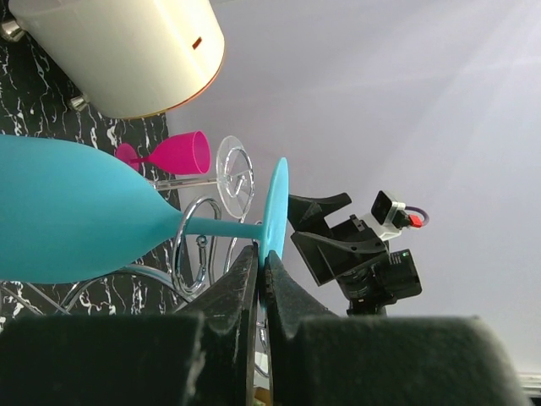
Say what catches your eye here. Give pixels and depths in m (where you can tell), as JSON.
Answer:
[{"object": "foot disc", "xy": [274, 208], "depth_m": 0.149}, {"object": "teal wine glass", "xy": [76, 211]}]

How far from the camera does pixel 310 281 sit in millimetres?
893

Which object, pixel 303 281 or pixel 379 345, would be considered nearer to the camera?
pixel 379 345

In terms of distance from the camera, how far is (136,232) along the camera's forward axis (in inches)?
6.29

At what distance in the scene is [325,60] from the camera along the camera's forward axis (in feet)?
2.62

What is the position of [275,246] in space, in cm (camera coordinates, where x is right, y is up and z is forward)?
(0.5, -1.9, 15.1)

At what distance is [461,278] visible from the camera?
809mm

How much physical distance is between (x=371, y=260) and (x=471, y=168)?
1.641 feet

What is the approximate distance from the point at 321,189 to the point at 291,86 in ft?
0.87

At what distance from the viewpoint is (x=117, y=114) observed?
0.50m

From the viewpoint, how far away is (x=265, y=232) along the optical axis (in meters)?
0.13

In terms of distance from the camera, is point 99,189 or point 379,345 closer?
point 379,345

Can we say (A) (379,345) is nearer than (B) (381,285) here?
Yes

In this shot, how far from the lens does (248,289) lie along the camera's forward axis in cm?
9.2

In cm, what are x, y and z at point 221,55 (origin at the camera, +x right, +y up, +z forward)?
(-6.7, 23.3, 51.2)

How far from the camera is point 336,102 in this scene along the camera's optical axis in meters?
0.80

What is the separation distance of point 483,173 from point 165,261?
76.8 cm

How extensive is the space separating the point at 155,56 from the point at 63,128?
8.32 inches
